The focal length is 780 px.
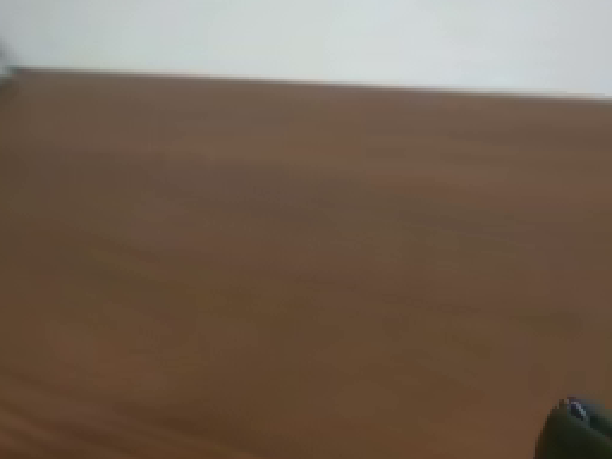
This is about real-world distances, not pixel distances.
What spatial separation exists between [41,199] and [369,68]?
0.287 m

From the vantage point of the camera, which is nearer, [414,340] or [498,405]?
[498,405]

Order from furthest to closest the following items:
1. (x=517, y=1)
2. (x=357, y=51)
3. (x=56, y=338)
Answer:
(x=357, y=51) > (x=517, y=1) > (x=56, y=338)

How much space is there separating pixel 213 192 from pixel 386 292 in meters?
0.149

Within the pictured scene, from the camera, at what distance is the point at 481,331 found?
0.391m

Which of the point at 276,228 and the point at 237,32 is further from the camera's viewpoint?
the point at 237,32

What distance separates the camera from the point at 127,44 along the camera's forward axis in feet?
2.253

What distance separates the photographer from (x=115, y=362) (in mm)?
377

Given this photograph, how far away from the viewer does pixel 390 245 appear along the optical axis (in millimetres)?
455

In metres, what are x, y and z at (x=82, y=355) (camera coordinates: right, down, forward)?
(-0.112, 0.063, 0.382)

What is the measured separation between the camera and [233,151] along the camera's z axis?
1.829 ft

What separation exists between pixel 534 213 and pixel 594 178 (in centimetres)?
5.9

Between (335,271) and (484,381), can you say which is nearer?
(484,381)

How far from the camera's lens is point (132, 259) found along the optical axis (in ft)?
1.481

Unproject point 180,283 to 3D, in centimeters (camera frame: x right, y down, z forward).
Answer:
(-7.0, 2.9, 43.0)

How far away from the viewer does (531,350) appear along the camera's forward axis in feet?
1.245

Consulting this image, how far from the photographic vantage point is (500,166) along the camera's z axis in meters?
0.523

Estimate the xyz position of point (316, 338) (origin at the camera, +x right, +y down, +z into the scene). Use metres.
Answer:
(0.003, 0.052, 0.390)

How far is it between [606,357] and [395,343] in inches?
3.55

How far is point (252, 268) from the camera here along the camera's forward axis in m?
0.439

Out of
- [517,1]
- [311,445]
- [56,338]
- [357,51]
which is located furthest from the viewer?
[357,51]

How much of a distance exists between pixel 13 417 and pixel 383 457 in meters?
0.164

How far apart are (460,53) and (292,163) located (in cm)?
17.3
